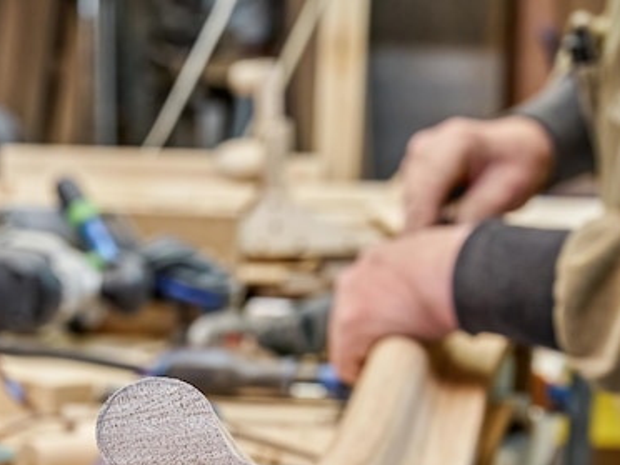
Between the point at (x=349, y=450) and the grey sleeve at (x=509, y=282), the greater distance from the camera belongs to the grey sleeve at (x=509, y=282).
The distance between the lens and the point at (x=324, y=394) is 1.93 meters.
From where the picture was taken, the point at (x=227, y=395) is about 1.95 meters away.
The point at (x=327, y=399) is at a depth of 1.92 meters.
